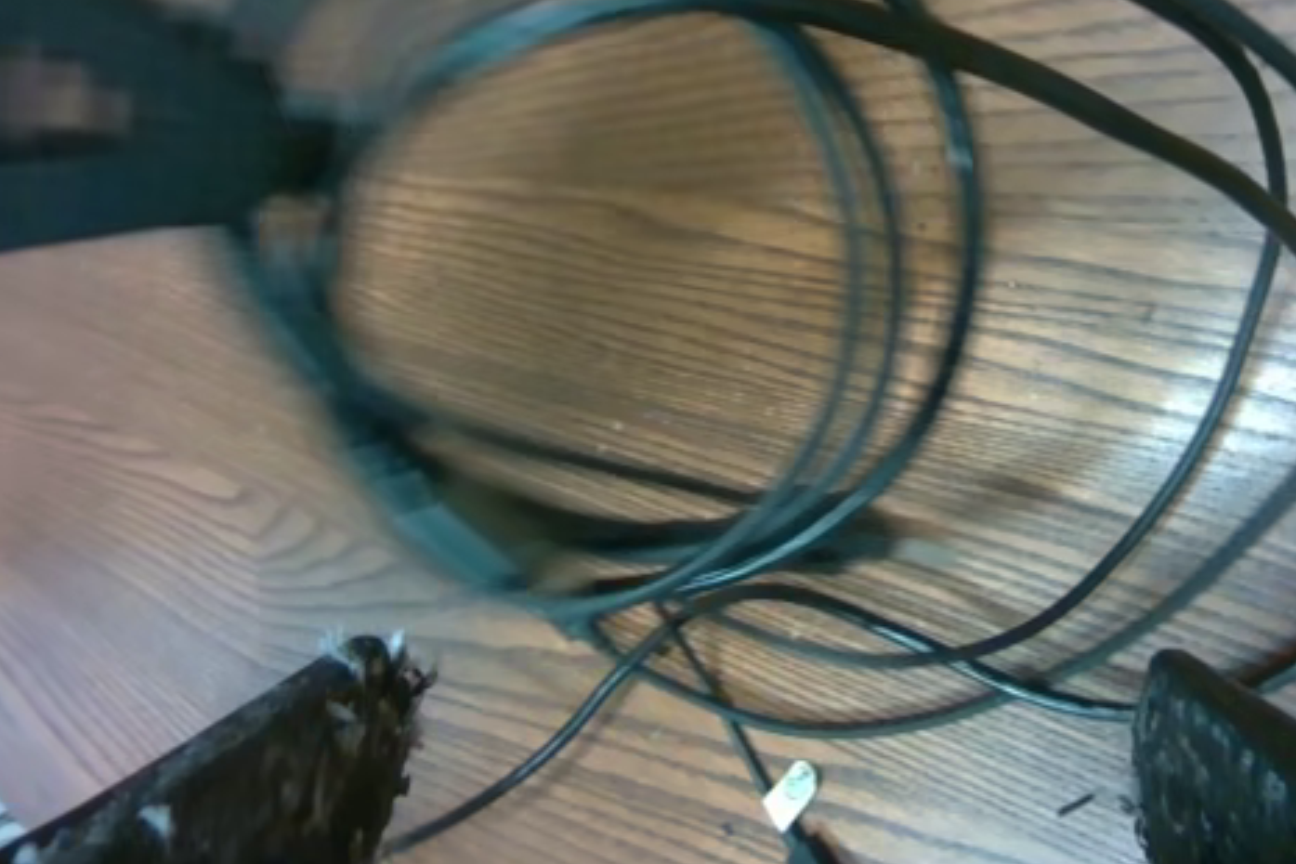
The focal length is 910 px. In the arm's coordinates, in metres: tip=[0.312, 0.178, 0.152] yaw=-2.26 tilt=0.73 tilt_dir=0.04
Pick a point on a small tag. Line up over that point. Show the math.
Small tag: pixel (790, 798)
Spot straight below the gripper: (1107, 547)
Error right in the picture ~ -0.095 m
Error up in the picture ~ -0.081 m
Picture right, in the arm's axes = (cos(yaw), sin(yaw)) = (cos(-2.26), sin(-2.26)) = (-0.636, -0.772)
Picture up, in the arm's axes = (-sin(yaw), cos(yaw)) = (0.772, -0.636)
Move = error right * picture right + error up * picture up = -0.095 * (-0.636, -0.772) + (-0.081) * (0.772, -0.636) = (-0.002, 0.125) m
Target = tip + move = (0.312, 0.178) + (-0.002, 0.125) = (0.310, 0.303) m
Distance to move = sqrt((-0.002)**2 + 0.125**2) = 0.125 m
Lined up to begin with (within 0.02 m)? 0.125 >= 0.02, so no
